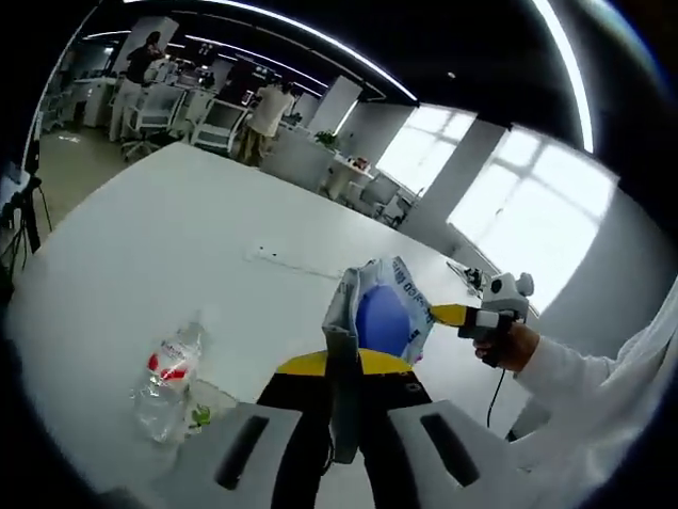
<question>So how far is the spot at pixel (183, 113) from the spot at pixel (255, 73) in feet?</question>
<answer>4.1 feet</answer>
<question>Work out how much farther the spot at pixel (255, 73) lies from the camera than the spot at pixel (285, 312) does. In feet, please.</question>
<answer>6.0 feet</answer>
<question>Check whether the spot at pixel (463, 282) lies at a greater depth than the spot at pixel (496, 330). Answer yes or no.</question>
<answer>yes</answer>
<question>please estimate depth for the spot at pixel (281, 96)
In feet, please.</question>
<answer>6.7 feet</answer>
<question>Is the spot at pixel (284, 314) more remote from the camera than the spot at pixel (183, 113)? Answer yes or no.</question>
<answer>no</answer>
